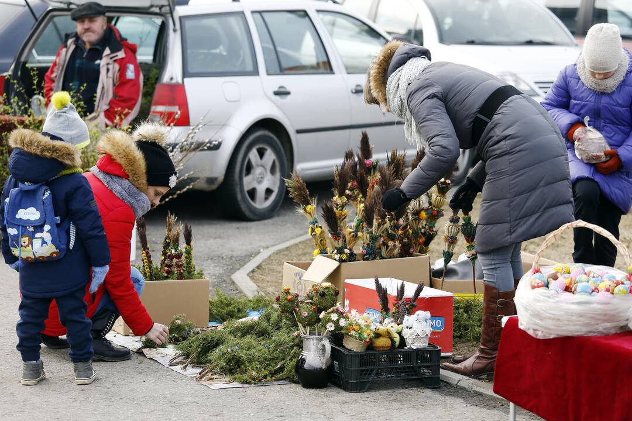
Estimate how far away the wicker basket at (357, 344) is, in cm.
877.7
